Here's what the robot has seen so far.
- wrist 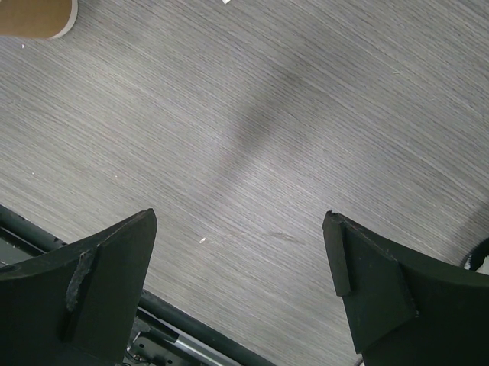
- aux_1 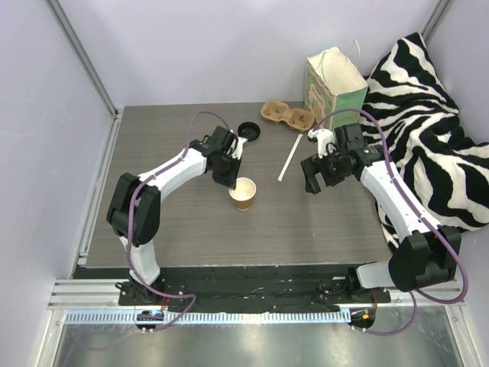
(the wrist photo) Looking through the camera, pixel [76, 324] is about 8.1 cm away.
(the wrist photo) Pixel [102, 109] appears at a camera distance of 28.6 cm.
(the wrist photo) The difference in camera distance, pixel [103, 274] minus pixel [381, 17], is -14.2 cm.
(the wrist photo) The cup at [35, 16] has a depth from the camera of 21.6 cm.
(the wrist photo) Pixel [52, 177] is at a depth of 31.4 cm.
